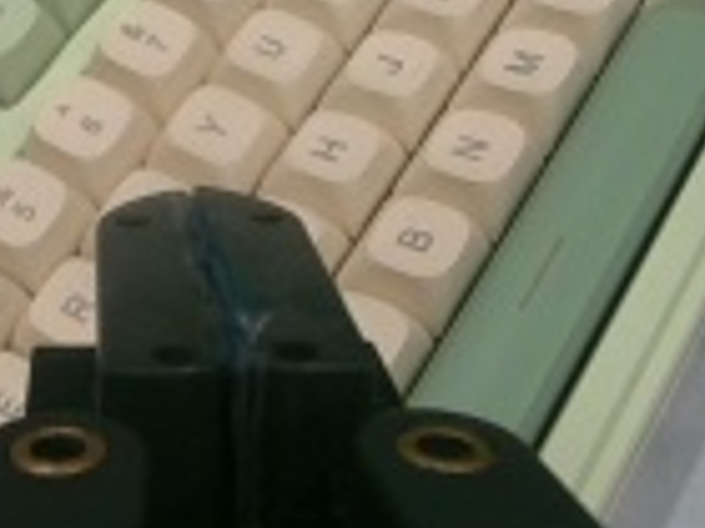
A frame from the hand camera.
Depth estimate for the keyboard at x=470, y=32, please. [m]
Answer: 0.191 m
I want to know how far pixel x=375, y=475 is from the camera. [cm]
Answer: 7.6 cm
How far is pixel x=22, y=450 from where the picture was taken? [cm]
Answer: 7.4 cm
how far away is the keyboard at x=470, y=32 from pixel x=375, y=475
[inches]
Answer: 5.0 in
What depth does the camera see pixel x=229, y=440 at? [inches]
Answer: 3.3 in
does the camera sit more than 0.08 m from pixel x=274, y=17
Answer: yes
